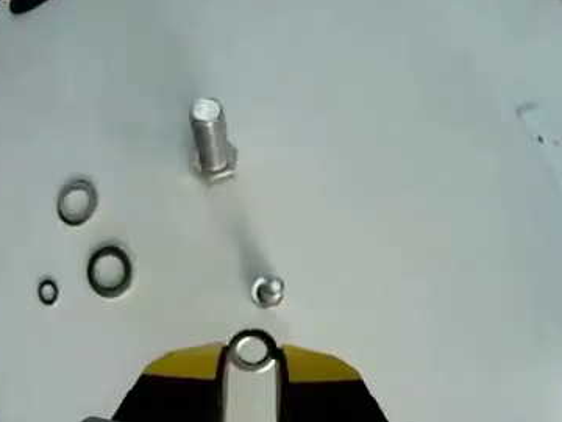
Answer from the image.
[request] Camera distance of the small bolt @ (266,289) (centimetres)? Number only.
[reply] 21.2
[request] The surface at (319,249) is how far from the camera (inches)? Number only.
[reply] 8.9
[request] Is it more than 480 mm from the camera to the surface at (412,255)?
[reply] No.
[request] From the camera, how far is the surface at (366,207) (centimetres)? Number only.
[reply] 23.9
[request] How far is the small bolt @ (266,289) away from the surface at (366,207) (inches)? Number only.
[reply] 3.7
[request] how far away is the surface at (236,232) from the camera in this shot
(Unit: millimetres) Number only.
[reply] 222
